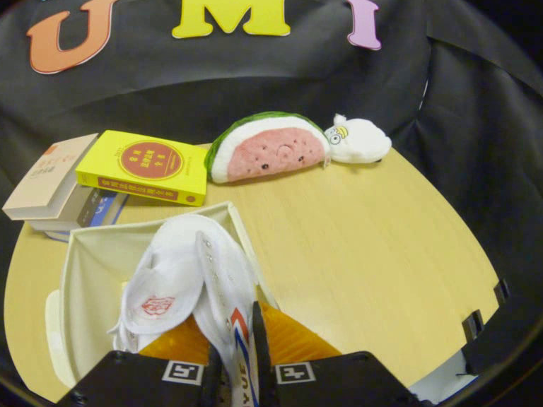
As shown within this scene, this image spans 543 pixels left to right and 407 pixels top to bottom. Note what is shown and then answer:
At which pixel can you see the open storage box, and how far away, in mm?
(92, 258), 219 mm

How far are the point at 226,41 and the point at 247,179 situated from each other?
19.25 inches

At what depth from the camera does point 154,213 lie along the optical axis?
416 mm

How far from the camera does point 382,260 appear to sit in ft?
1.28

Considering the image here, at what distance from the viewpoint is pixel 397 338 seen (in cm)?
26.8

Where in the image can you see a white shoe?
[190,279]

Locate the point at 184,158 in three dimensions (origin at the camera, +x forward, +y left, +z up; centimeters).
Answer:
(46.7, 18.8, 11.4)

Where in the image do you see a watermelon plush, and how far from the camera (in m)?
(269,148), 0.460 m

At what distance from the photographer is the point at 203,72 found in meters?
0.55

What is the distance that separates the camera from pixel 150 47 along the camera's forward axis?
0.42 meters

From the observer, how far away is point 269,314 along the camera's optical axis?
0.12 metres

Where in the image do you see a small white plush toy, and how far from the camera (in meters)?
(360,138), 0.549 meters

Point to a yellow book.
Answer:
(144,167)

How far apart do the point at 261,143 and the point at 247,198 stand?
137 millimetres

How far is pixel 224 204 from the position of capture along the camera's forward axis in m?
0.23

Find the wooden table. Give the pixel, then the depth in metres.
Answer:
(367,251), 0.405 metres

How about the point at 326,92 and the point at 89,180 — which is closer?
the point at 89,180

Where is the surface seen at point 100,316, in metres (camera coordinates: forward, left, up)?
(0.191, 0.212, -0.167)

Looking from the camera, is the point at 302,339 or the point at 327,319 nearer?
the point at 302,339

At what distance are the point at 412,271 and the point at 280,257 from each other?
0.903ft

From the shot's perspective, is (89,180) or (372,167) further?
(372,167)

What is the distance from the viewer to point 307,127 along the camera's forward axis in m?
0.49

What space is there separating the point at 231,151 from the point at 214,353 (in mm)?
420
